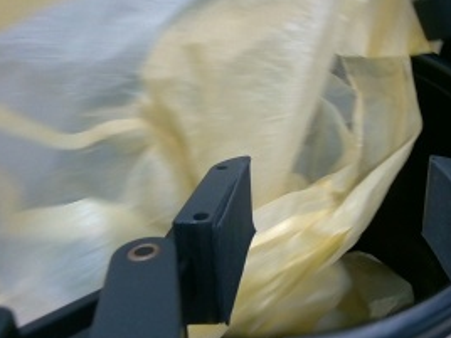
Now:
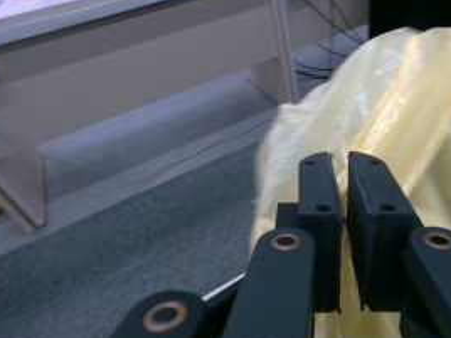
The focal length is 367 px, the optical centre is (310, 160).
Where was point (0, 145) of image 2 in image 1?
out of view
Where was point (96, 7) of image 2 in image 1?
out of view
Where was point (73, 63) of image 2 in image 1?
out of view
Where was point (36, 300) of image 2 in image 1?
out of view
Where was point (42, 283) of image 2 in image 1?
out of view
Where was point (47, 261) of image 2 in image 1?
out of view
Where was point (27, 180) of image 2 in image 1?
out of view
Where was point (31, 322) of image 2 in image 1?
out of view
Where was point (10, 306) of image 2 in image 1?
out of view
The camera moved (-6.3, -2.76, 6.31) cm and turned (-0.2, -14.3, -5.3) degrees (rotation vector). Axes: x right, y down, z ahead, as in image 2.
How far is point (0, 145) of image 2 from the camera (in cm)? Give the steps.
Match in image 1: out of view, so can't triangulate
Estimated depth ≈ 123.2 cm
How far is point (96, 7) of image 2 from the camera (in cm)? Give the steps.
Match in image 1: out of view, so can't triangulate
Estimated depth ≈ 115.9 cm
